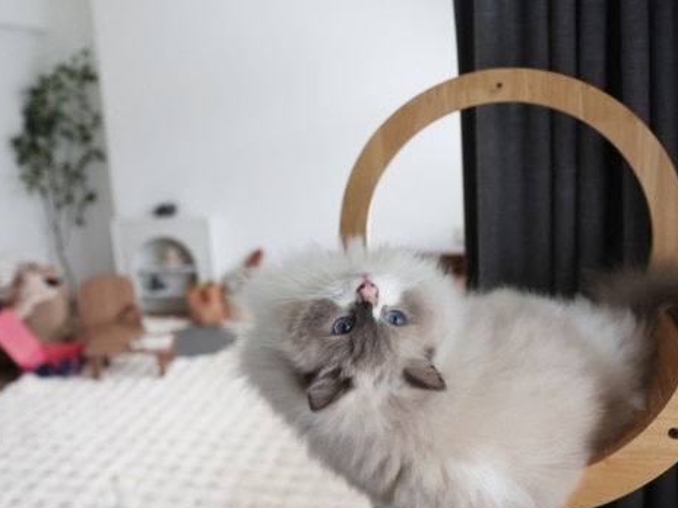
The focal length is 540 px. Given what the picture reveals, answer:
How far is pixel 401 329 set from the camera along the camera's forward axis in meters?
0.54

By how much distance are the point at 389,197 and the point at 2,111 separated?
2.26 metres

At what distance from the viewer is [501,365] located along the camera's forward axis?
56cm

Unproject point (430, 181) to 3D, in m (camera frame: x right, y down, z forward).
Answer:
(0.41, -0.33, 2.48)

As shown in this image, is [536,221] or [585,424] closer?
[585,424]

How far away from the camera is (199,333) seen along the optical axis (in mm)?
2845

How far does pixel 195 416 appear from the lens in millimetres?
2067

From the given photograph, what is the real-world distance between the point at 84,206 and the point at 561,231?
3243mm

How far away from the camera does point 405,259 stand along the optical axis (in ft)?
2.08

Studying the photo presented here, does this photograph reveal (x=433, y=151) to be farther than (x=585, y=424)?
Yes

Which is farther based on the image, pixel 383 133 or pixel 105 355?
pixel 105 355

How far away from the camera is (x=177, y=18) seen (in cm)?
293

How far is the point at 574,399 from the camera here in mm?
551

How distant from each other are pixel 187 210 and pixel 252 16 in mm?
1165

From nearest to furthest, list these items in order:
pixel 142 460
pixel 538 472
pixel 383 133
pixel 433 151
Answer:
pixel 538 472 → pixel 383 133 → pixel 142 460 → pixel 433 151

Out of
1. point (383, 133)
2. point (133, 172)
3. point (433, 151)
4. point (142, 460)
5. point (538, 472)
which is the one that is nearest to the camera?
point (538, 472)

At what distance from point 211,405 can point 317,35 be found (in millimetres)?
1894

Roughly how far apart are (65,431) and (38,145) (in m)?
1.89

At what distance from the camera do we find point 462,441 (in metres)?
0.50

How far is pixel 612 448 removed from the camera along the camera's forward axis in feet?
1.78

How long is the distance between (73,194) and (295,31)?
1747 mm

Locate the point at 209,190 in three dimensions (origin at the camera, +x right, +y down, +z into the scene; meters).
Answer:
(-0.76, -0.37, 3.13)

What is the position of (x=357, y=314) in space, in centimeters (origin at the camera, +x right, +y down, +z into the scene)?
(2, 6, 55)
